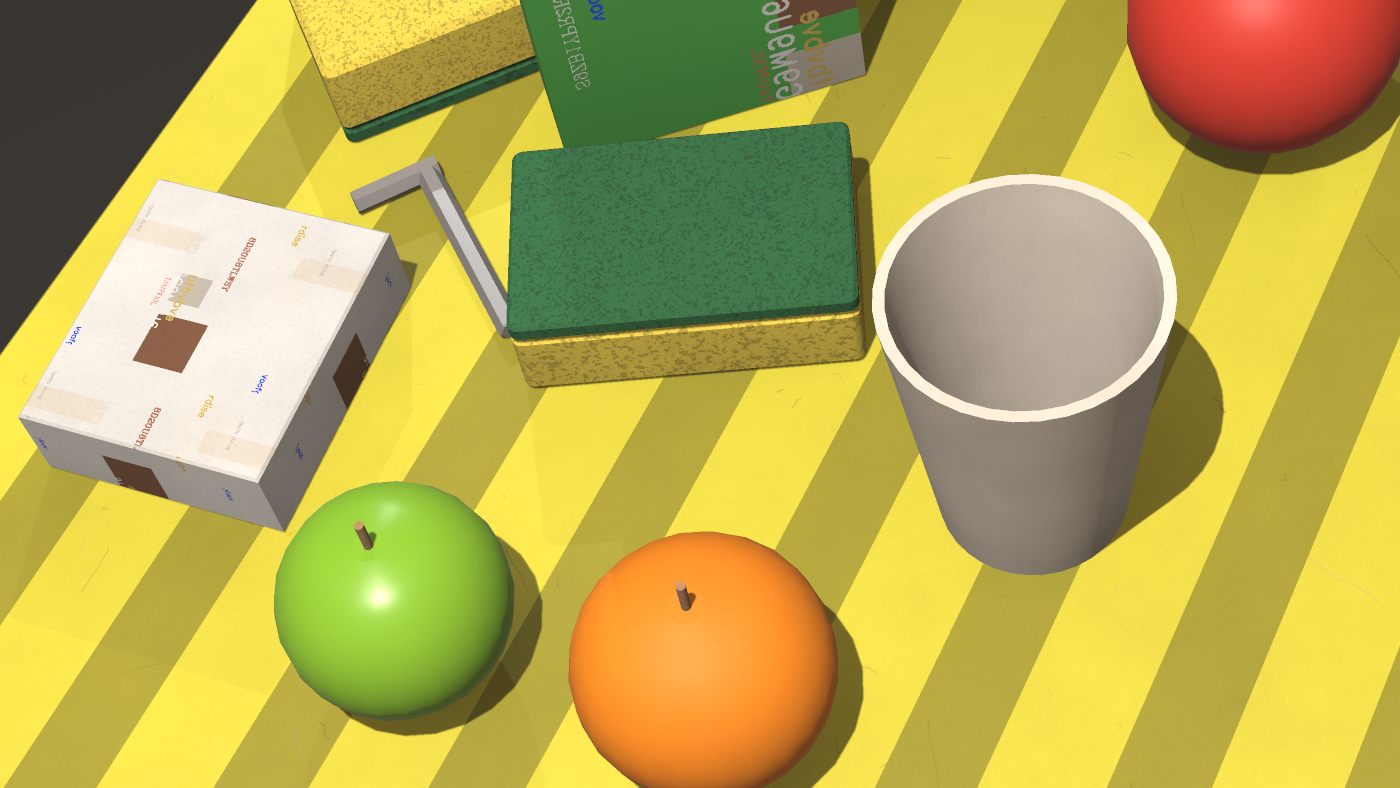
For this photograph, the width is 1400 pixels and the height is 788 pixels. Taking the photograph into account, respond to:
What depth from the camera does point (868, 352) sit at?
2.369 ft

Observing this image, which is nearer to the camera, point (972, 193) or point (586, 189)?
point (972, 193)

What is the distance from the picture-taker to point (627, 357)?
2.352 ft

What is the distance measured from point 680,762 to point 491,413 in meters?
0.15

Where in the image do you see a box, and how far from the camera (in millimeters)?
[218, 353], 717 millimeters

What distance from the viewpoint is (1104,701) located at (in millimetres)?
654

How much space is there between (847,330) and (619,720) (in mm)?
145

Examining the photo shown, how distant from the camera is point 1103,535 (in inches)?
26.36

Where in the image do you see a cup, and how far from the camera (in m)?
[1027,339], 0.676 m

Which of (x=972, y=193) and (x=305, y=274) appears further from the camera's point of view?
(x=305, y=274)

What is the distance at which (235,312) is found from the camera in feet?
2.38

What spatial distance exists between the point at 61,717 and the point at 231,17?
1150 mm

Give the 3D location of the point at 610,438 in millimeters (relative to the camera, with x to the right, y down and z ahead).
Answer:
(-25, 12, 718)

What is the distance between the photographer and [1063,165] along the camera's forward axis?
2.456 feet

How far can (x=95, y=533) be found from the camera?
0.72 m

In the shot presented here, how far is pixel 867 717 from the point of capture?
661 millimetres

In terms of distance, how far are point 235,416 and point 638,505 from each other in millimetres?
113

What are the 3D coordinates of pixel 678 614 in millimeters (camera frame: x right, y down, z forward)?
(-5, 52, 614)

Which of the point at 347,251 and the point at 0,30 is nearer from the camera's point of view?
the point at 347,251
